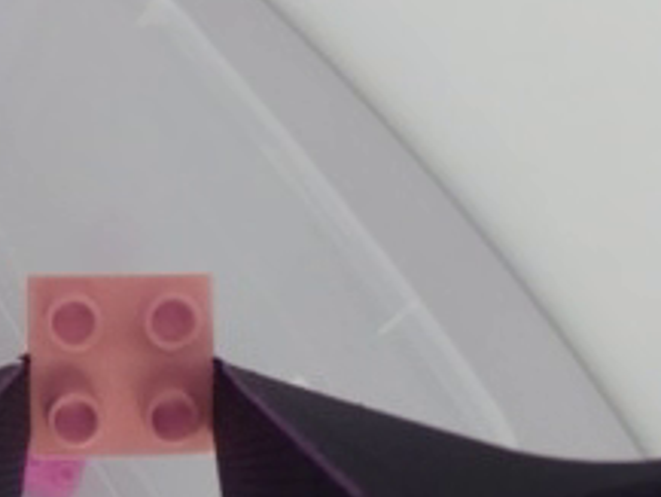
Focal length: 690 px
<question>I'm trying to tell which is farther from the camera, point (354, 300) or point (650, 449). Use a full sentence.</question>
<answer>Comparing point (354, 300) with point (650, 449), the object at greater depth is point (650, 449).</answer>
<question>From the camera's point of view, which is nearer: point (619, 208) or point (208, 358)? Use a full sentence.</question>
<answer>Of point (619, 208) and point (208, 358), the shallower in depth is point (208, 358).</answer>
<question>From where this photo was taken, how far away is point (77, 315)? Use a full sentence.</question>
<answer>The distance from the camera to point (77, 315) comes out to 0.103 metres.</answer>
